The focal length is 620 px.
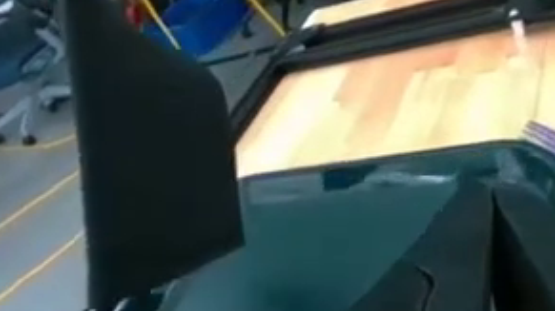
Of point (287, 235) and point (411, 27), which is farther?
point (411, 27)

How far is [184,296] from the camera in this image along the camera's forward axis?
1.767 feet

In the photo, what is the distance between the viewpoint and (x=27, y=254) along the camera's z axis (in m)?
3.280

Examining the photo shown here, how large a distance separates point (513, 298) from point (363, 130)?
0.541 m

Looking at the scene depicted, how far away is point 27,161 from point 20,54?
83.8cm

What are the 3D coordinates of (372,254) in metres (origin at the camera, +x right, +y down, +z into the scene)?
(0.072, 0.074, 0.462)

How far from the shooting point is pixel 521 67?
1.855ft

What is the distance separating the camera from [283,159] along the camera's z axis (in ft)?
2.124

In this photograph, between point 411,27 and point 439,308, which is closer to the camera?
point 439,308

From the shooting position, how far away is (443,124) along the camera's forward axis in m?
0.558

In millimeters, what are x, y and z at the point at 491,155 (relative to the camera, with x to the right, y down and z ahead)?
(165, 1, 462)

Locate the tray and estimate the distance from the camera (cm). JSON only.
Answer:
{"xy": [315, 235], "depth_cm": 51.5}

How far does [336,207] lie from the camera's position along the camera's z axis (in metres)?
0.529

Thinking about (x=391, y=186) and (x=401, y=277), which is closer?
(x=401, y=277)

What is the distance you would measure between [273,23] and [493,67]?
11.082ft

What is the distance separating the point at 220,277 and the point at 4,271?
299.0 cm

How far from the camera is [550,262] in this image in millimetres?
71

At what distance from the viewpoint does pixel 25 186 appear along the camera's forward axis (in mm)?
4034
